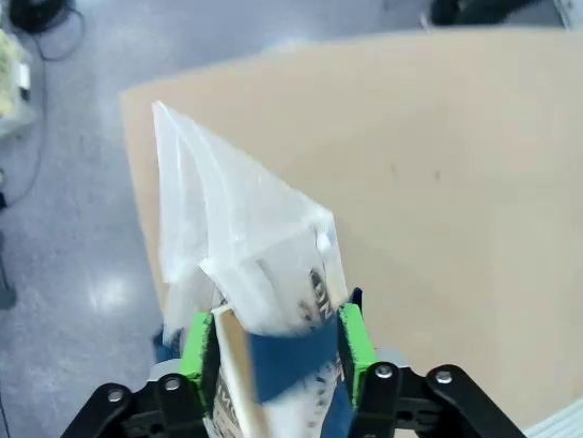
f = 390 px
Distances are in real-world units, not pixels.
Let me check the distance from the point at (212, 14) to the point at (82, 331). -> approximately 1358mm
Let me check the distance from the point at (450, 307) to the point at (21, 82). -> approximately 1685mm
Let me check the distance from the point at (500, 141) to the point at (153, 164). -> approximately 455mm
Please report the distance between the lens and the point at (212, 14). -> approximately 1364mm
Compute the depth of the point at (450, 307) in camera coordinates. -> approximately 465mm
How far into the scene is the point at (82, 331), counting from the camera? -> approximately 1357mm
